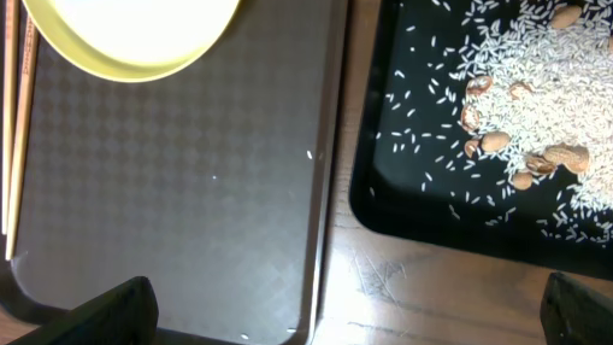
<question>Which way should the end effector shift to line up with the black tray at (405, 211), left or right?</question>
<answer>right</answer>
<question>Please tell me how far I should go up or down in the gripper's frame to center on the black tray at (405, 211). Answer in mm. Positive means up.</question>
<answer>-81</answer>
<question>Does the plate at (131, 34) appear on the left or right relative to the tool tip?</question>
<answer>left</answer>
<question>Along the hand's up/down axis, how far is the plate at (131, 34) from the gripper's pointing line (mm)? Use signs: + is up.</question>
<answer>39</answer>
